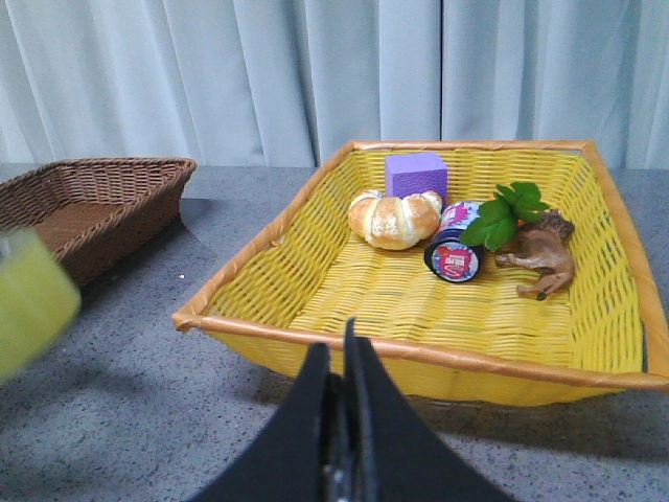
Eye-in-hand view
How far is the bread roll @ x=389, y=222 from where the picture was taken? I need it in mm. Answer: Roughly 496 millimeters from the viewpoint.
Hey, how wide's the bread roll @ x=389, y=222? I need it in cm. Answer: Just about 5.2 centimeters.
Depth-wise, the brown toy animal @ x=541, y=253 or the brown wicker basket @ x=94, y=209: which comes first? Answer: It's the brown toy animal.
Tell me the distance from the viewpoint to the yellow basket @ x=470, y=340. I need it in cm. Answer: It's 39.1 centimeters away.
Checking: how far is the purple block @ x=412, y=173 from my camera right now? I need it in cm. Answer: About 52.8 centimeters.
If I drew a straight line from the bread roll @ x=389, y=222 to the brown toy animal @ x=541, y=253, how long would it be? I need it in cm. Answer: They're about 13.8 centimeters apart.
